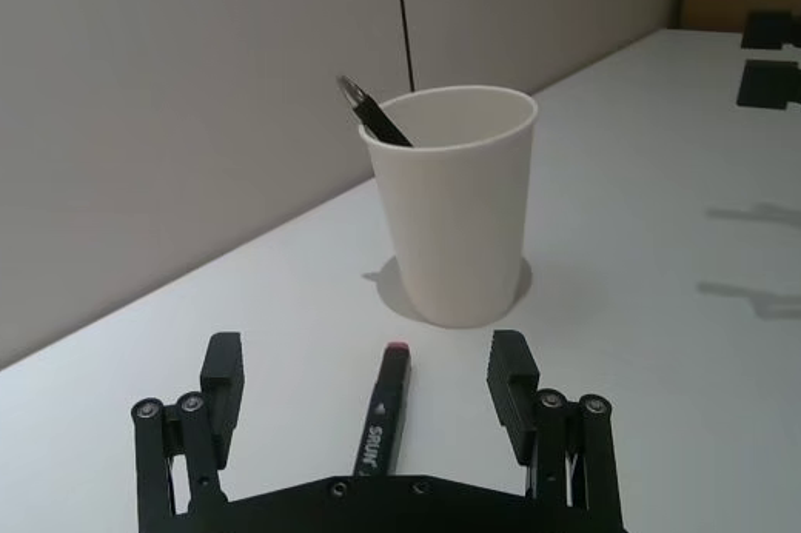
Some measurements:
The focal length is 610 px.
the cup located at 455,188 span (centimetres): 13.1
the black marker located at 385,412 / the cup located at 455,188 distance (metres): 0.106
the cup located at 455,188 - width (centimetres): 7.2
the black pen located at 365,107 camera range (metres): 0.305
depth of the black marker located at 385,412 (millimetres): 272
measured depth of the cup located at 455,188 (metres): 0.280
